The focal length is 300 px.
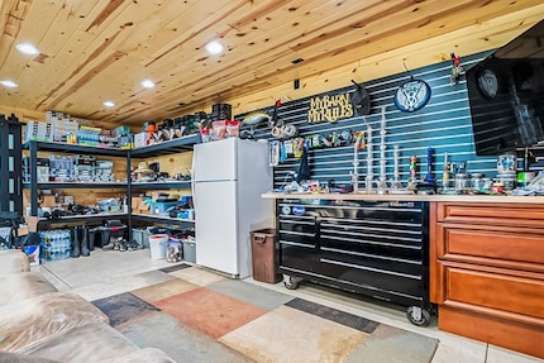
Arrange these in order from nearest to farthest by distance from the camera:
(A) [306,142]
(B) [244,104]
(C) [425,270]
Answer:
(C) [425,270]
(A) [306,142]
(B) [244,104]

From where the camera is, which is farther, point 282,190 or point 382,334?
point 282,190

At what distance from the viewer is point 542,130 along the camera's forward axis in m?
2.17

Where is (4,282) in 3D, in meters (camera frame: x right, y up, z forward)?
(-1.58, -0.60, 1.59)

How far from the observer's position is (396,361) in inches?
76.7

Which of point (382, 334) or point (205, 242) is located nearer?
point (382, 334)

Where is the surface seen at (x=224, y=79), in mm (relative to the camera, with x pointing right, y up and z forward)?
(-597, 1235, 3561)

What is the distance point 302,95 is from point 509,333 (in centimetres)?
279

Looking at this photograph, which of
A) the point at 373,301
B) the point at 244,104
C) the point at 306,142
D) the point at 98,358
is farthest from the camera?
the point at 244,104

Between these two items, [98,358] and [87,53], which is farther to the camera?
[87,53]

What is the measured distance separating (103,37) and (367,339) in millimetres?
3111

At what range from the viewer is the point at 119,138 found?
5.10 metres

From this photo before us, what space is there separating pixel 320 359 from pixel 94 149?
4.79m

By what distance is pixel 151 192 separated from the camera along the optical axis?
5.50 m

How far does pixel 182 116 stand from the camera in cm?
482

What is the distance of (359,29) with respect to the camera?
2625 mm

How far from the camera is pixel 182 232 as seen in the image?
466cm

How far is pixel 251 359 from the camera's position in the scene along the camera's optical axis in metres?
1.87

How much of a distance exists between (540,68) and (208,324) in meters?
2.81

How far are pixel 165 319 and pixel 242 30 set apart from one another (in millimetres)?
2442

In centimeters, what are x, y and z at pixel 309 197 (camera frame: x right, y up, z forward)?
(33, -15, 298)

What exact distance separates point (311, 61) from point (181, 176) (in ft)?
8.60

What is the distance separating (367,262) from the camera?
268 cm
